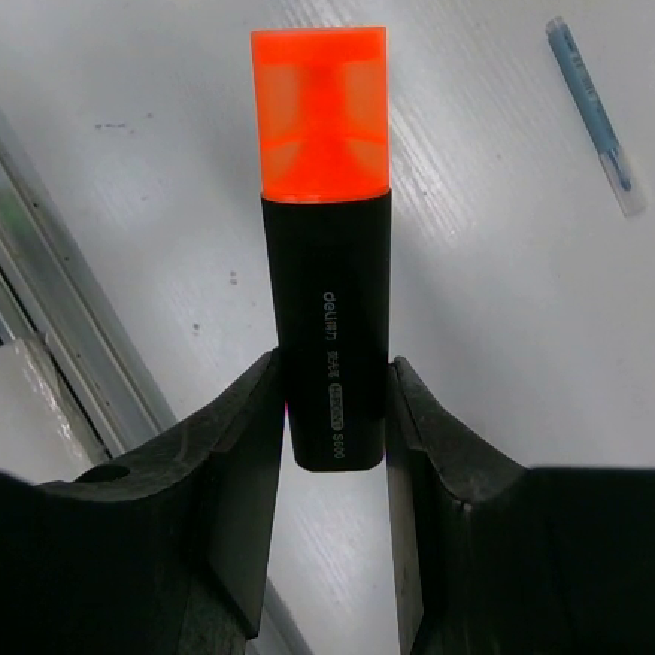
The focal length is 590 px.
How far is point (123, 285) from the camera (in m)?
0.387
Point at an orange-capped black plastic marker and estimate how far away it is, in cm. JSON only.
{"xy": [323, 76], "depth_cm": 10.9}
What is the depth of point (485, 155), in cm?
34.8
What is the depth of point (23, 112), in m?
0.389
